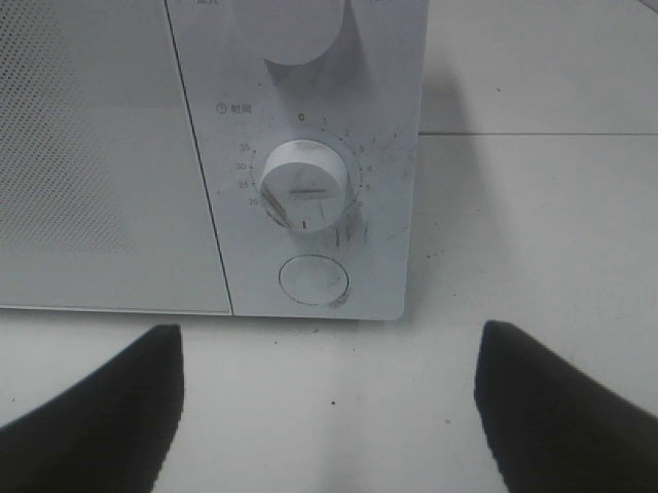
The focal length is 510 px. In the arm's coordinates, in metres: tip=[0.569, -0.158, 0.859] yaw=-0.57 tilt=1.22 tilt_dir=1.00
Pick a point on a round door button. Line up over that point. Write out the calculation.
Round door button: at (314, 280)
Going straight down, the gripper lands: below the image
Error right in the image ≈ -0.005 m
Error up in the image ≈ 0.110 m
Image right, in the arm's axes = (cos(yaw), sin(yaw)) = (cos(-0.57), sin(-0.57)) = (0.842, -0.540)
Image up, in the arm's axes = (-sin(yaw), cos(yaw)) = (0.540, 0.842)
Move = error right × image right + error up × image up = -0.005 × (0.842, -0.540) + 0.110 × (0.540, 0.842) = (0.055, 0.095) m
Goal = tip + move = (0.569, -0.158) + (0.055, 0.095) = (0.624, -0.063) m
Distance to move = √(0.055² + 0.095²) = 0.110 m
Lined up already (within 0.02 m)? 0.110 ≥ 0.02, so no
